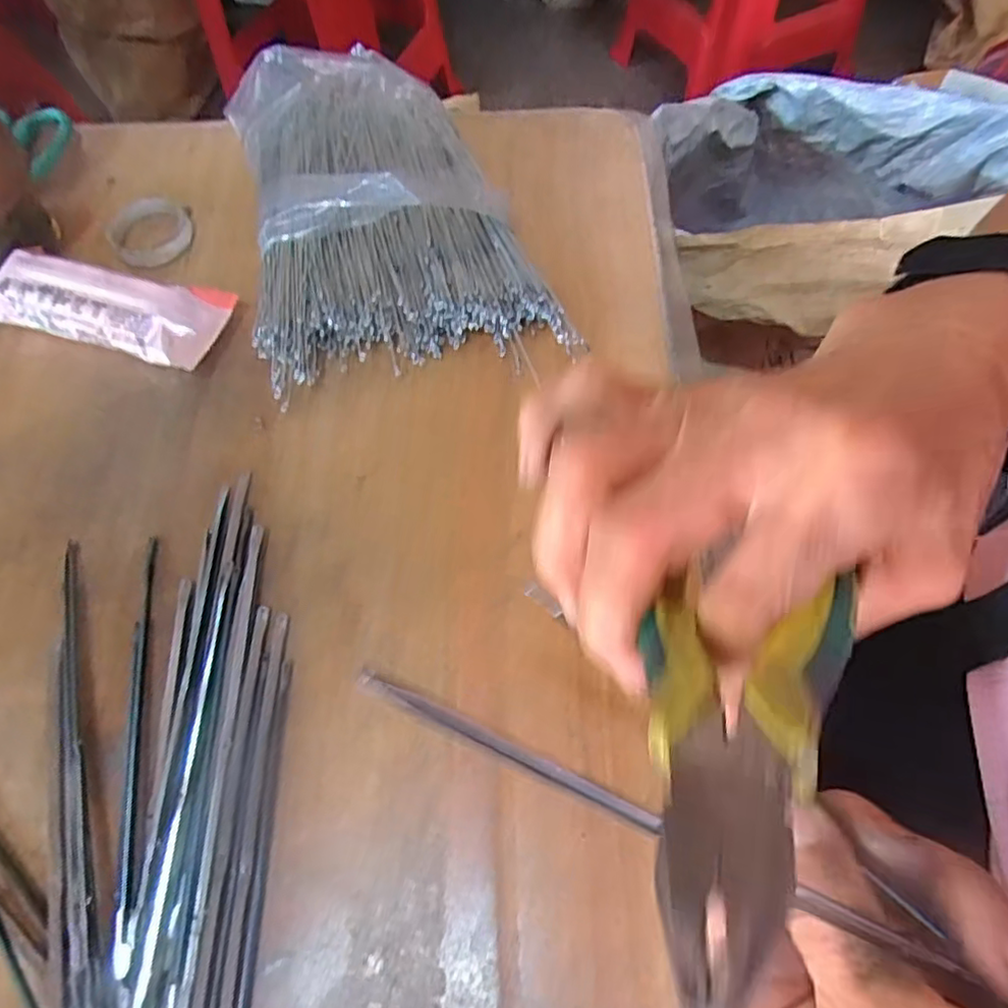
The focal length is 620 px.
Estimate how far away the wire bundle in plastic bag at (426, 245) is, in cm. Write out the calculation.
Opposite edges: (362, 48), (415, 362)
True size ≈ 17.9 cm
Size in pixels = √((415 − 362)² + (362 − 48)²) = 318 px
Distance from the camera = focal length × true size ÷ size in pixels = 620 × 17.9 ÷ 318 = 34.9 cm
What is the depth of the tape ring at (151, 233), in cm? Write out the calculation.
Opposite edges: (107, 233), (195, 233)
True size ≈ 5.2 cm
Size in pixels = 195 − 107 = 88 px
Distance from the camera = focal length × true size ÷ size in pixels = 620 × 5.2 ÷ 88 = 36.6 cm
